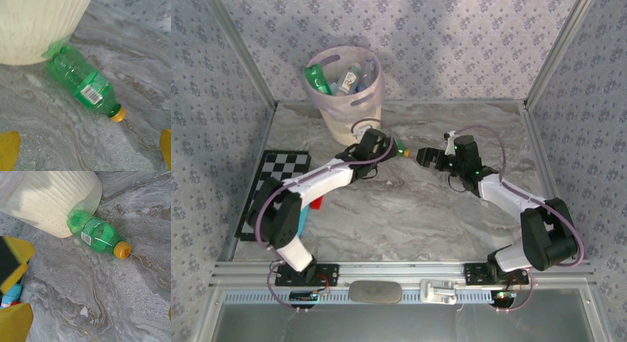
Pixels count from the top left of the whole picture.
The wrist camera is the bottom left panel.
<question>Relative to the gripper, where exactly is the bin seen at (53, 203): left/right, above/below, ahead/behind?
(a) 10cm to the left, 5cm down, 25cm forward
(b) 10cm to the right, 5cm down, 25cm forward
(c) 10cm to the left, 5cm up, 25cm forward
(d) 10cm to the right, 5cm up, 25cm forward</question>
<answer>(c)</answer>
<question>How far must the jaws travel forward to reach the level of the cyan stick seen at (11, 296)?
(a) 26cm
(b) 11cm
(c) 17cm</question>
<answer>(a)</answer>
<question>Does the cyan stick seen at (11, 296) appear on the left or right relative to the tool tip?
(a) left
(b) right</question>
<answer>(a)</answer>
